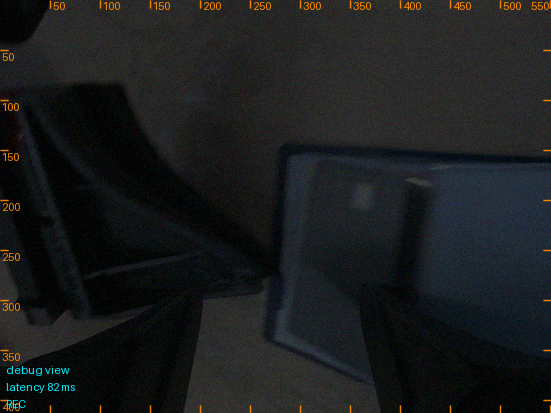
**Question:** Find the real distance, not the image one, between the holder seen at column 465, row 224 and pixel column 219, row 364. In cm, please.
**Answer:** approximately 16.1 cm

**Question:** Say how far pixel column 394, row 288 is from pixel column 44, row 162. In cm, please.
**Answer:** approximately 14.7 cm

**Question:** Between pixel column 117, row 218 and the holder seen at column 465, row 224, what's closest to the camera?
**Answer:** the holder seen at column 465, row 224

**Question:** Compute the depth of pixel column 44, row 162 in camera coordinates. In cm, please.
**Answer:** approximately 14.5 cm

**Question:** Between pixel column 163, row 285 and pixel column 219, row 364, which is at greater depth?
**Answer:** pixel column 219, row 364

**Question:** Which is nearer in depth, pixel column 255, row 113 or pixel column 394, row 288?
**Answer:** pixel column 394, row 288

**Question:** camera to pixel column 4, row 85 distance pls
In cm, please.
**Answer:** approximately 15.2 cm

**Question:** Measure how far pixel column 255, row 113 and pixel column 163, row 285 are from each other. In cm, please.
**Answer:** approximately 10.2 cm

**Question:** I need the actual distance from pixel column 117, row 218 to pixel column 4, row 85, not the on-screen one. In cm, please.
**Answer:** approximately 6.8 cm

